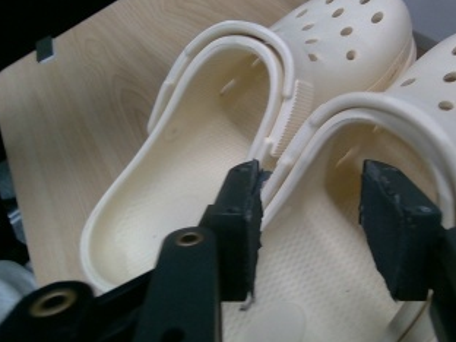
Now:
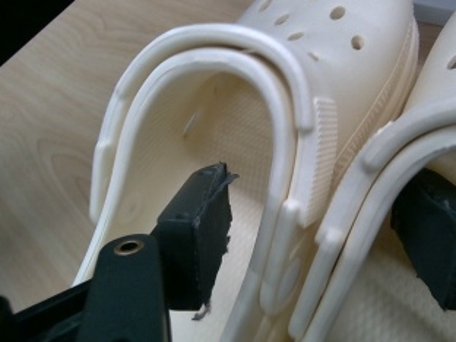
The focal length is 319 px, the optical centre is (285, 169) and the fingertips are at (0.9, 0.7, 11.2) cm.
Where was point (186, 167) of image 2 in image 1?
[217, 116]
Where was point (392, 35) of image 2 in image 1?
[380, 55]
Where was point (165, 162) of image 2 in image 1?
[204, 108]
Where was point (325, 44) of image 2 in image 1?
[327, 51]
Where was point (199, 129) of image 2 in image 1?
[232, 92]
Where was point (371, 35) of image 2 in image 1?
[364, 52]
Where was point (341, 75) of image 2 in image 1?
[330, 73]
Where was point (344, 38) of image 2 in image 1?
[342, 50]
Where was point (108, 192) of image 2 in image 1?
[163, 115]
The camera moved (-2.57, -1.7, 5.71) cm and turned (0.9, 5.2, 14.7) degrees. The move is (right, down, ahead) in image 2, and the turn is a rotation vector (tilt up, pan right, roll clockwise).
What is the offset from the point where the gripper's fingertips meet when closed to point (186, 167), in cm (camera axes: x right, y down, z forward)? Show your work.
In image 1: (217, 116)
Lens distortion: small
With the camera's turn undone = (217, 116) rotated by (-0.9, -5.2, -14.7) degrees = (176, 143)
Disparity in y = 143 − 167 = -24 px
Pixels from centre = 143 − 169 = -26 px
Depth = (focal length × move down − pixels from centre × move ahead) ÷ disparity = (319 × (-1.7) − (-26) × 5.71) ÷ (-24) = (-542.3 − (-148.46)) ÷ (-24) = -393.84 ÷ (-24) = 16.4 cm
Right of the camera = (x − centre x) × depth ÷ focal length = (186 − 285) × 16.4 ÷ 319 = -5.1 cm
Down from the camera = (y − centre y) × depth ÷ focal length = (167 − 169) × 16.4 ÷ 319 = -0.1 cm
Offset = (right, down, depth) − fingertips = (-5.1, -0.1, 16.4) − (0.9, 0.7, 11.2) = (-6.0, -0.8, 5.2) cm
Between the fingers? no
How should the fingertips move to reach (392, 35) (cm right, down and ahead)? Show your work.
In image 1: (380, 55)
Lens distortion: small
With the camera's turn undone = (380, 55) rotated by (-0.9, -5.2, -14.7) degrees = (319, 46)
Disparity in x = 319 − 392 = -73 px
Pixels from centre = 319 − 285 = 34 px
Depth = (focal length × move right − pixels from centre × move ahead) ÷ disparity = (319 × (-2.57) − 34 × 5.71) ÷ (-73) = (-819.83 − 194.14) ÷ (-73) = -1013.97 ÷ (-73) = 13.9 cm
Right of the camera = (x − centre x) × depth ÷ focal length = (392 − 285) × 13.9 ÷ 319 = 4.7 cm
Down from the camera = (y − centre y) × depth ÷ focal length = (35 − 169) × 13.9 ÷ 319 = -5.8 cm
Offset = (right, down, depth) − fingertips = (4.7, -5.8, 13.9) − (0.9, 0.7, 11.2) = (3.8, -6.5, 2.7) cm
Between the fingers? no
